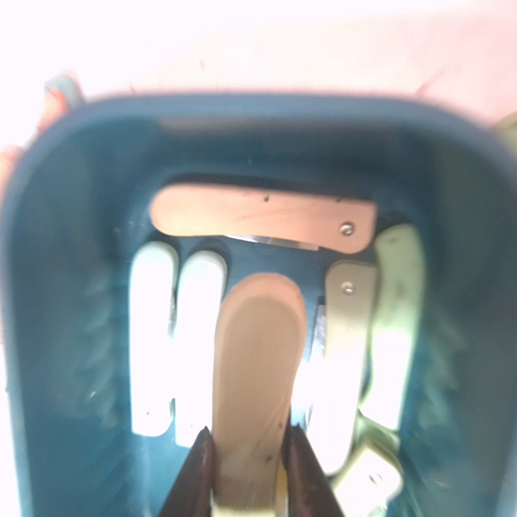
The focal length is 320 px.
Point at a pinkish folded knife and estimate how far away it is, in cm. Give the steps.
Pixel: (257, 215)
Edge pixels: (150, 205), (374, 228)
Span in the image = √((374 − 150)² + (228 − 205)²) = 225 px
Actual span ≈ 10.4 cm
Distance = focal length × actual span ÷ span in the image = 320 × 10.4 ÷ 225 = 14.8 cm
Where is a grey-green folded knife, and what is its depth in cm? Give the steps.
Pixel: (348, 325)
Edge pixels: (320, 365), (364, 370)
Span in the image = √((364 − 320)² + (370 − 365)²) = 44 px
Actual span ≈ 2.0 cm
Distance = focal length × actual span ÷ span in the image = 320 × 2.0 ÷ 44 = 14.5 cm
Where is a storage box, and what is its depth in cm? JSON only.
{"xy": [38, 325], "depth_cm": 12.7}
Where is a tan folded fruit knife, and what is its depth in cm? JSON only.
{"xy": [257, 344], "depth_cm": 7.8}
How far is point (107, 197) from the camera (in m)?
0.145
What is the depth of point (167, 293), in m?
0.162
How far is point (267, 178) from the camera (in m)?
0.148
